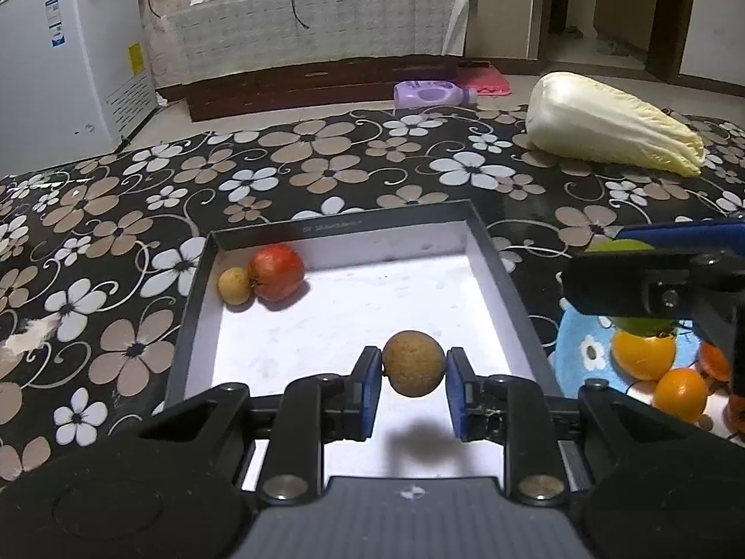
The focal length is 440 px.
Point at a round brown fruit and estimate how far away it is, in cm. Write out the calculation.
Position in the image: (414, 369)
Endpoints: (414, 330), (414, 398)
Size in pixels = 398 − 330 = 68 px
Real size ≈ 2.4 cm
Distance from the camera = focal length × real size / size in pixels = 440 × 2.4 / 68 = 15.5 cm
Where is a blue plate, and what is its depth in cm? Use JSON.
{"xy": [575, 351], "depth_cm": 21.3}
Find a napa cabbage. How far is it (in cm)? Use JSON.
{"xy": [611, 132], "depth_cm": 37.1}
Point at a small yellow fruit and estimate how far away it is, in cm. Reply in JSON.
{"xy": [235, 285], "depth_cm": 25.1}
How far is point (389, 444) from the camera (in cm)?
19.5
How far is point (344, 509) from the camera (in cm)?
5.3
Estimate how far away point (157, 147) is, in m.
0.448
